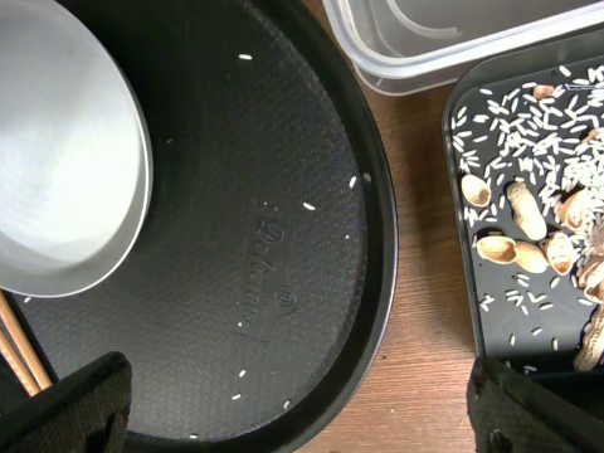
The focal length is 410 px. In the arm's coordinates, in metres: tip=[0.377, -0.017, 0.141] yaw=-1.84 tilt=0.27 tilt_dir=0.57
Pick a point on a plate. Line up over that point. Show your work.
Plate: at (18, 139)
Going straight down, the gripper lands at: (348, 225)
Offset right in the picture: about -0.215 m
Offset up in the picture: about 0.045 m
Picture right, in the arm's axes = (cos(yaw), sin(yaw)) = (cos(-1.84), sin(-1.84)) = (-0.266, -0.964)
Picture up, in the arm's axes = (-sin(yaw), cos(yaw)) = (0.964, -0.266)
Move = offset right * picture right + offset up * picture up = -0.215 * (-0.266, -0.964) + 0.045 * (0.964, -0.266) = (0.101, 0.195) m
Target = tip + move = (0.377, -0.017) + (0.101, 0.195) = (0.478, 0.178) m
Distance to move = sqrt(0.101^2 + 0.195^2) = 0.220 m
Lined up to begin with (within 0.02 m)? 0.220 >= 0.02, so no
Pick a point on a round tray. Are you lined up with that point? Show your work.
Round tray: at (263, 252)
Going straight down, the gripper lands at: (348, 225)
Offset right in the picture: about -0.051 m
Offset up in the picture: about -0.019 m
Picture right, in the arm's axes = (cos(yaw), sin(yaw)) = (cos(-1.84), sin(-1.84)) = (-0.266, -0.964)
Picture up, in the arm's axes = (-sin(yaw), cos(yaw)) = (0.964, -0.266)
Move = offset right * picture right + offset up * picture up = -0.051 * (-0.266, -0.964) + (-0.019) * (0.964, -0.266) = (-0.005, 0.054) m
Target = tip + move = (0.377, -0.017) + (-0.005, 0.054) = (0.372, 0.037) m
Distance to move = sqrt((-0.005)^2 + 0.054^2) = 0.054 m
Lined up (within 0.02 m)? 0.054 >= 0.02, so no
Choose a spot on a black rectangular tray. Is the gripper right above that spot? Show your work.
Black rectangular tray: at (515, 330)
Going straight down, the gripper lands at: (348, 225)
Offset right in the picture: about 0.096 m
Offset up in the picture: about -0.055 m
Picture right, in the arm's axes = (cos(yaw), sin(yaw)) = (cos(-1.84), sin(-1.84)) = (-0.266, -0.964)
Picture up, in the arm's axes = (-sin(yaw), cos(yaw)) = (0.964, -0.266)
Move = offset right * picture right + offset up * picture up = 0.096 * (-0.266, -0.964) + (-0.055) * (0.964, -0.266) = (-0.079, -0.078) m
Target = tip + move = (0.377, -0.017) + (-0.079, -0.078) = (0.298, -0.095) m
Distance to move = sqrt((-0.079)^2 + (-0.078)^2) = 0.111 m
Lined up (within 0.02 m)? 0.111 >= 0.02, so no
